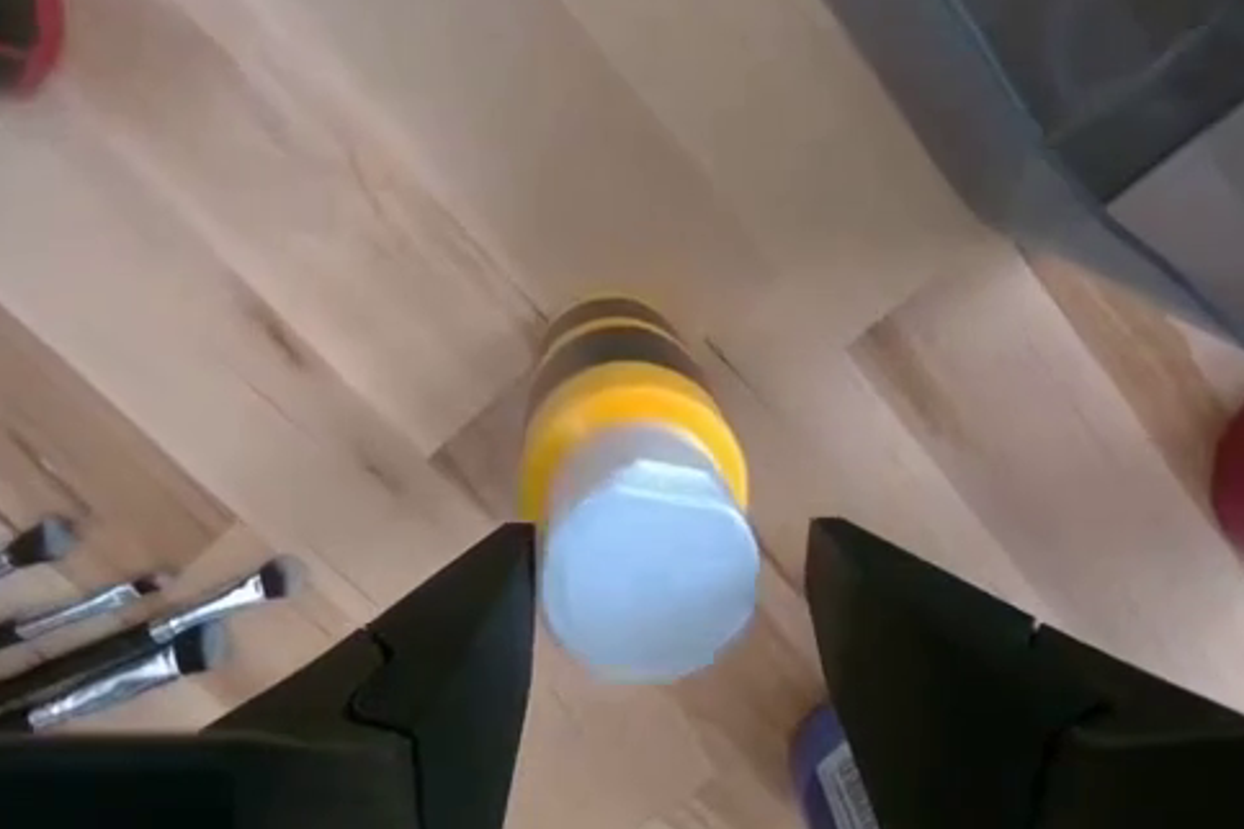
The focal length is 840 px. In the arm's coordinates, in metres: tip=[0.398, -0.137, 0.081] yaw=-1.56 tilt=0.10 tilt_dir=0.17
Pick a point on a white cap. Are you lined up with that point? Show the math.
White cap: at (642, 549)
Going straight down, the gripper lands at: (688, 549)
Offset right in the image: about -0.006 m
Offset up in the image: about 0.005 m
Image right, in the arm's axes = (cos(yaw), sin(yaw)) = (cos(-1.56), sin(-1.56)) = (0.011, -1.000)
Image up, in the arm's axes = (-sin(yaw), cos(yaw)) = (1.000, 0.011)
Move = offset right * image right + offset up * image up = -0.006 * (0.011, -1.000) + 0.005 * (1.000, 0.011) = (0.005, 0.006) m
Target = tip + move = (0.398, -0.137) + (0.005, 0.006) = (0.403, -0.131) m
Length of the move = sqrt(0.005^2 + 0.006^2) = 0.008 m
Lined up (within 0.02 m)? 0.008 < 0.02, so yes
